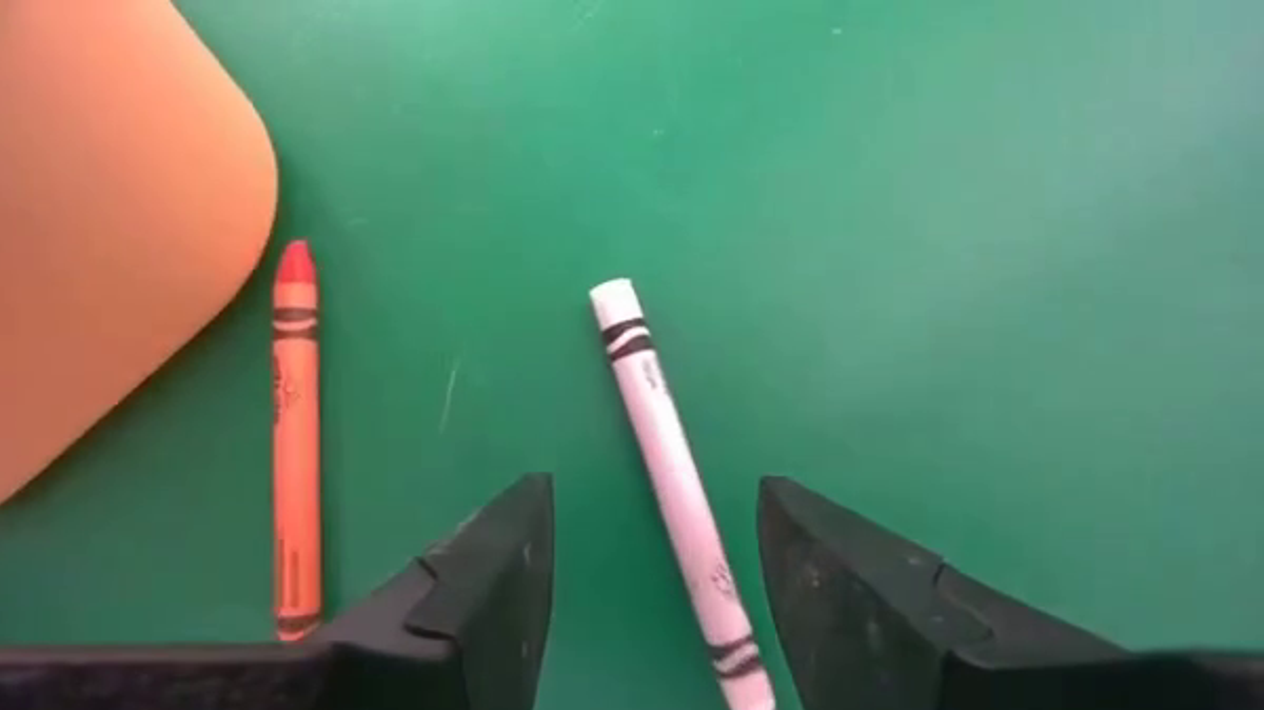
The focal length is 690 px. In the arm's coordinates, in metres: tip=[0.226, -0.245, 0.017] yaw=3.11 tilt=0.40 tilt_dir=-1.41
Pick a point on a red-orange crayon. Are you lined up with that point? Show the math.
Red-orange crayon: at (293, 430)
Where the gripper would land: (658, 492)
Gap right in the image ≈ -0.072 m
Gap up in the image ≈ 0.011 m
Image right, in the arm's axes = (cos(yaw), sin(yaw)) = (cos(3.11), sin(3.11)) = (-1.000, 0.032)
Image up, in the arm's axes = (-sin(yaw), cos(yaw)) = (-0.032, -1.000)
Move = gap right × image right + gap up × image up = -0.072 × (-1.000, 0.032) + 0.011 × (-0.032, -1.000) = (0.072, -0.013) m
Goal = tip + move = (0.226, -0.245) + (0.072, -0.013) = (0.298, -0.258) m
Distance to move = √(0.072² + (-0.013)²) = 0.073 m
Lined up (within 0.02 m)? 0.073 ≥ 0.02, so no
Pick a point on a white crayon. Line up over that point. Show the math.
White crayon: at (677, 489)
Where the gripper would land: (658, 492)
Gap right in the image ≈ 0.003 m
Gap up in the image ≈ 0.000 m
Image right, in the arm's axes = (cos(yaw), sin(yaw)) = (cos(3.11), sin(3.11)) = (-1.000, 0.032)
Image up, in the arm's axes = (-sin(yaw), cos(yaw)) = (-0.032, -1.000)
Move = gap right × image right + gap up × image up = 0.003 × (-1.000, 0.032) + 0.000 × (-0.032, -1.000) = (-0.003, 0.000) m
Goal = tip + move = (0.226, -0.245) + (-0.003, 0.000) = (0.223, -0.245) m
Distance to move = √((-0.003)² + 0.000²) = 0.003 m
Lined up already (within 0.02 m)? 0.003 < 0.02, so yes
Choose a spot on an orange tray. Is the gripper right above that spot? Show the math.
Orange tray: at (62, 232)
Where the gripper would land: (658, 492)
Gap right in the image ≈ -0.081 m
Gap up in the image ≈ 0.038 m
Image right, in the arm's axes = (cos(yaw), sin(yaw)) = (cos(3.11), sin(3.11)) = (-1.000, 0.032)
Image up, in the arm's axes = (-sin(yaw), cos(yaw)) = (-0.032, -1.000)
Move = gap right × image right + gap up × image up = -0.081 × (-1.000, 0.032) + 0.038 × (-0.032, -1.000) = (0.080, -0.041) m
Goal = tip + move = (0.226, -0.245) + (0.080, -0.041) = (0.306, -0.286) m
Distance to move = √(0.080² + (-0.041)²) = 0.090 m
Lined up (within 0.02 m)? 0.090 ≥ 0.02, so no
